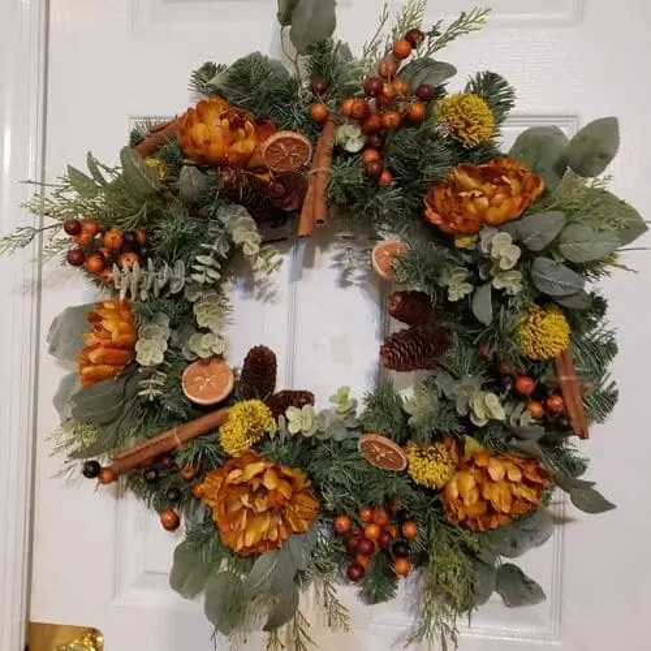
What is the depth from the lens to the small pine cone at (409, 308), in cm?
90.8
